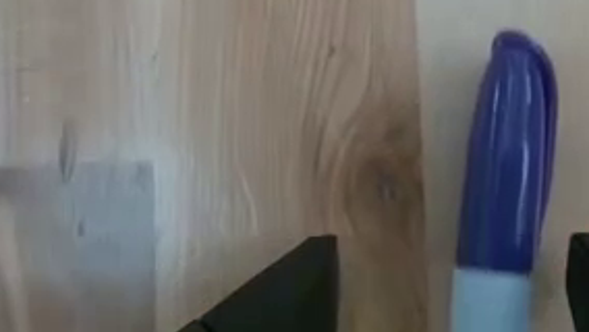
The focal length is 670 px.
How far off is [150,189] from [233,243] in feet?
0.051

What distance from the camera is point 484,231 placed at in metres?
0.099

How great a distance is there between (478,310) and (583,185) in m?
0.030

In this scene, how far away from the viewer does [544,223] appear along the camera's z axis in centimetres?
10.9

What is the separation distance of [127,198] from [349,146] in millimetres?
36

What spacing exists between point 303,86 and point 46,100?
4.0 centimetres

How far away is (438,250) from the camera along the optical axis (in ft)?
0.357

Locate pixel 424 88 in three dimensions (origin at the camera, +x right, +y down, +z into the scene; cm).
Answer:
(2.2, -1.3, 11.1)

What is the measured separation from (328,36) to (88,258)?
0.052 m

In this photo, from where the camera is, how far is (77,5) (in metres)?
0.114

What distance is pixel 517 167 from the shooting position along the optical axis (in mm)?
99

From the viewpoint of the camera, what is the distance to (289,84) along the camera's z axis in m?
0.112

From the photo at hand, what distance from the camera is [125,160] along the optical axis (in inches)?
4.38

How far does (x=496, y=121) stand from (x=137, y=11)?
60 millimetres

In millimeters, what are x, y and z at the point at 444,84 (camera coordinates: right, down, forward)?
(25, -14, 111)

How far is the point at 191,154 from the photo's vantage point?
11.1cm

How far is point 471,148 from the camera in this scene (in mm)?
103

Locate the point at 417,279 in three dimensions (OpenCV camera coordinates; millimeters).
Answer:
(20, 18, 109)
